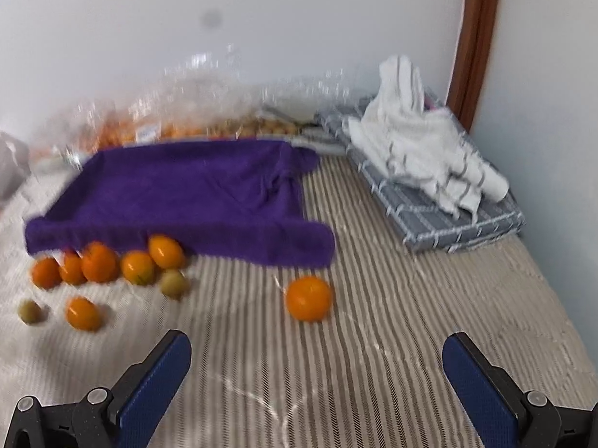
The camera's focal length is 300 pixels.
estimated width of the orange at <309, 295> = 4 centimeters
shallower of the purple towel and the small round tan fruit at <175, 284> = the small round tan fruit
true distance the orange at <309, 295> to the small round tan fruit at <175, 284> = 12 centimeters
